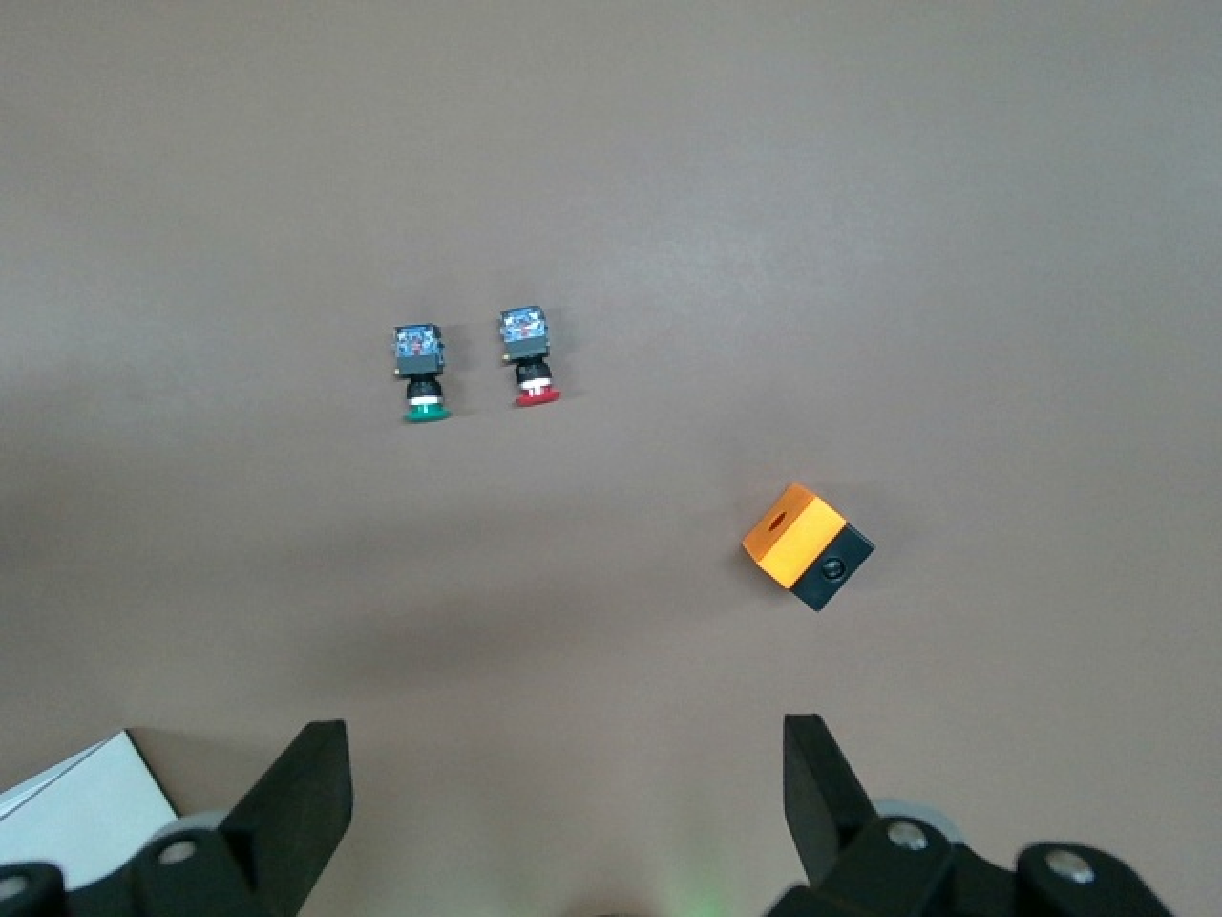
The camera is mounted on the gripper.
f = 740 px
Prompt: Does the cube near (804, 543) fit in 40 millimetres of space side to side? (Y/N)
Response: N.

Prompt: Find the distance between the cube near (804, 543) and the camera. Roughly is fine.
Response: The cube near (804, 543) sits about 582 millimetres away.

